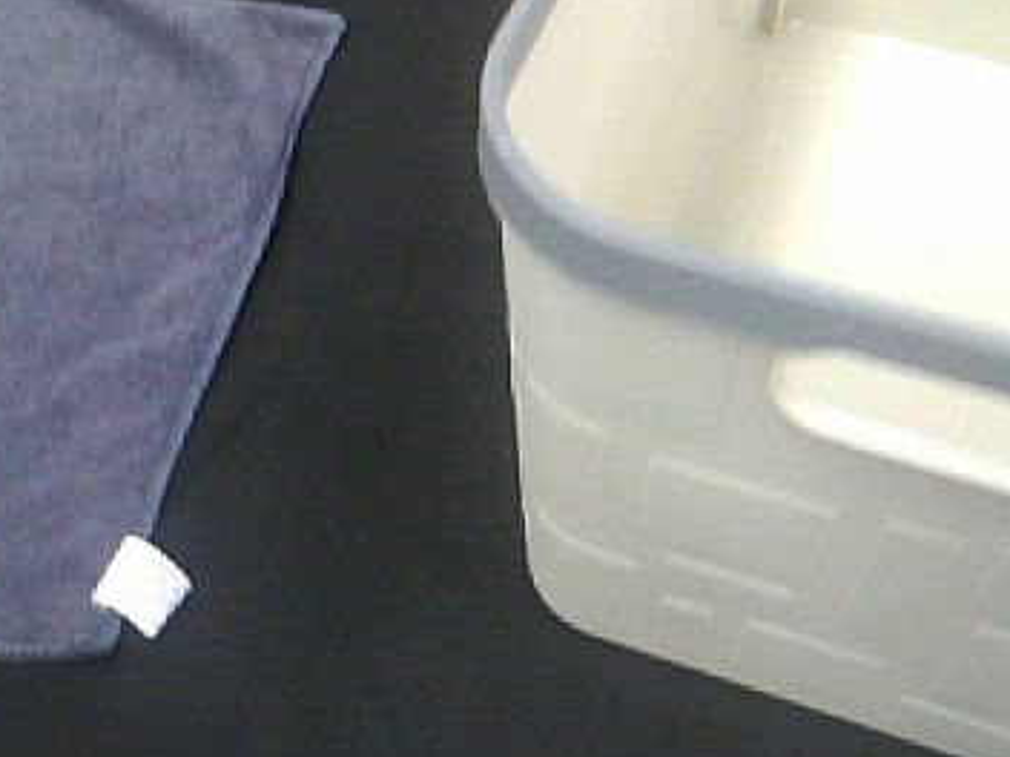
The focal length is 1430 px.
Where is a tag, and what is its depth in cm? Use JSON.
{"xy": [142, 586], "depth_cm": 46.7}
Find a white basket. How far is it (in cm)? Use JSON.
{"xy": [945, 230], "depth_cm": 54.6}
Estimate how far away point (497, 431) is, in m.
0.501
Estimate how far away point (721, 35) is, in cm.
58.1
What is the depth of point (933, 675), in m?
0.391
